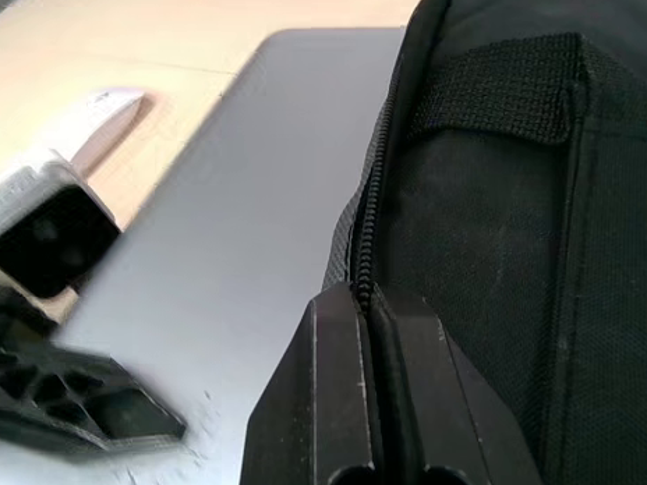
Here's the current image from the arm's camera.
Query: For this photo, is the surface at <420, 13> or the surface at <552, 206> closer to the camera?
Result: surface at <552, 206>
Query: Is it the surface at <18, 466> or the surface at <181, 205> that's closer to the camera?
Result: surface at <18, 466>
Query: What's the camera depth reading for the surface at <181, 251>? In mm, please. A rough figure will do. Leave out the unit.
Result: 188
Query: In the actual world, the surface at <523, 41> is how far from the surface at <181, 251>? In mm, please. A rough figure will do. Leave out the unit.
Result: 124
